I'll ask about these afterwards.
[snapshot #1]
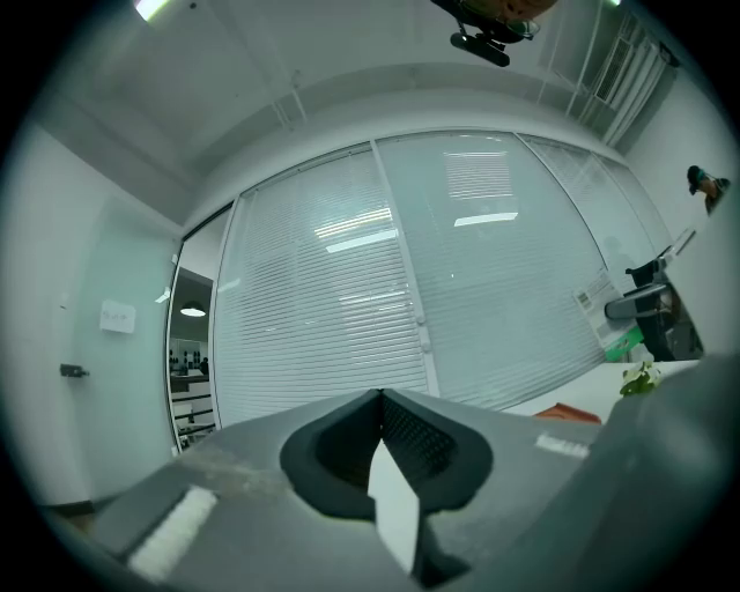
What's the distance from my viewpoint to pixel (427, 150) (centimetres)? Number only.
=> 78.9
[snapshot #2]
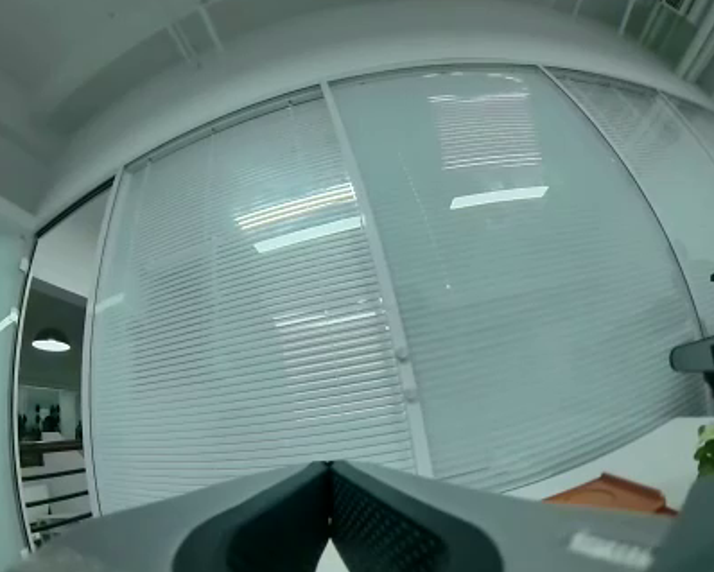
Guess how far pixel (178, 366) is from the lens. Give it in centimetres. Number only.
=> 66.9
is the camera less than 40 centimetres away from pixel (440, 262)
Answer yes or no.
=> No
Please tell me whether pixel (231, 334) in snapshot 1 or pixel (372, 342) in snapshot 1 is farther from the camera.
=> pixel (231, 334) in snapshot 1
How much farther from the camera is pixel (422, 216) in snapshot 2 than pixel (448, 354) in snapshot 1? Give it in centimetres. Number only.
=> 20.5
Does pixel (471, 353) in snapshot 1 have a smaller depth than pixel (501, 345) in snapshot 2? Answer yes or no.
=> Yes
